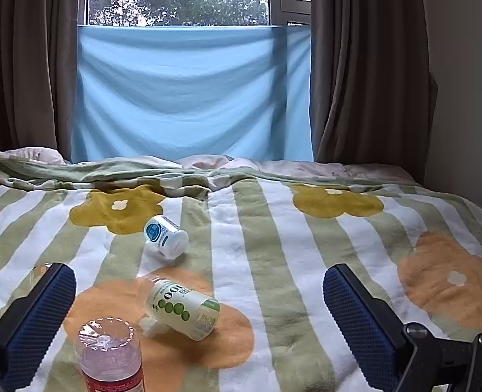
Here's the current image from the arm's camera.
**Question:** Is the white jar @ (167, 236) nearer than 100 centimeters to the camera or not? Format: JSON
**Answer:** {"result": true}

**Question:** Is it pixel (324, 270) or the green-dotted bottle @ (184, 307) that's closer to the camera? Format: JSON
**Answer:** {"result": "green-dotted bottle @ (184, 307)"}

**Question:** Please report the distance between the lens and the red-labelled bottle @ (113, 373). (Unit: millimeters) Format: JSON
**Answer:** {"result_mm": 209}

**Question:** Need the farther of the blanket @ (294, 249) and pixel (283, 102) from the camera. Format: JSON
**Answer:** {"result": "pixel (283, 102)"}

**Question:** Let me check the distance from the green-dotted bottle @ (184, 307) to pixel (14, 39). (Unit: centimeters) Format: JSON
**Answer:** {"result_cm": 119.1}

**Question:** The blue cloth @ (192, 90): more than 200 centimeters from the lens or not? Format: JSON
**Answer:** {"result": false}

